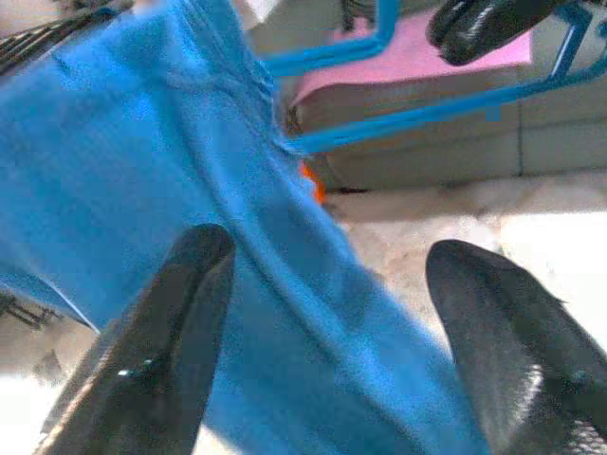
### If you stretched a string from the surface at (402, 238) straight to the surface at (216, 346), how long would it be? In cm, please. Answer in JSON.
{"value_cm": 101.9}

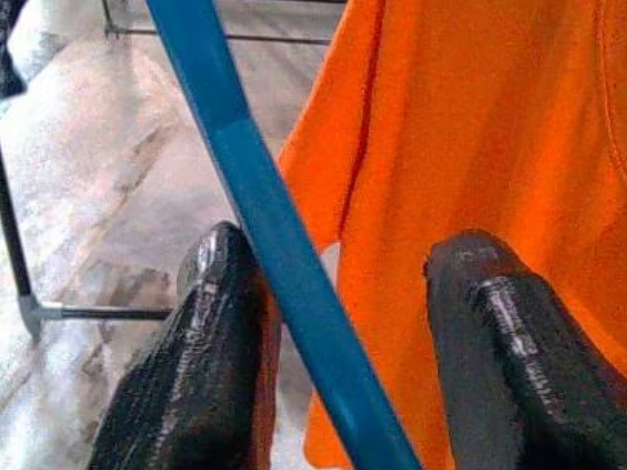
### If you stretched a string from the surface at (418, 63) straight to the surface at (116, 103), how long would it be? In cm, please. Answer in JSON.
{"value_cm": 91.9}

